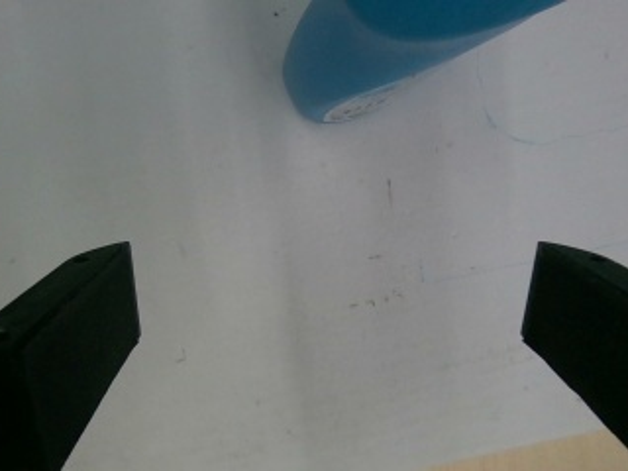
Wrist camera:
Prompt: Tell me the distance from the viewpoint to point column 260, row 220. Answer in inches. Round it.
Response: 10 inches from the camera.

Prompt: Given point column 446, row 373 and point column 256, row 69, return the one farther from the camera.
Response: It would be point column 446, row 373.

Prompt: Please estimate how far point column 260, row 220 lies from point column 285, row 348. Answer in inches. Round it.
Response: Estimated: 3 inches.

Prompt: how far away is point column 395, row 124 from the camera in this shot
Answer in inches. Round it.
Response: The depth is 10 inches.

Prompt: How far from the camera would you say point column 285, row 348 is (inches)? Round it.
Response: The depth is 10 inches.

